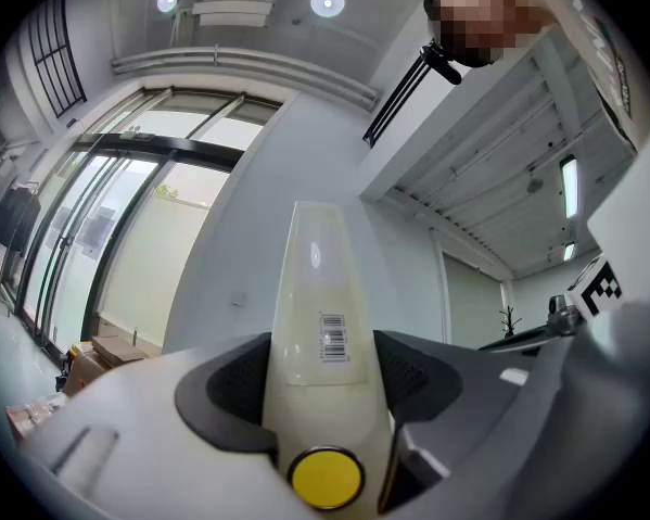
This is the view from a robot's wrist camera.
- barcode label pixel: (333, 338)
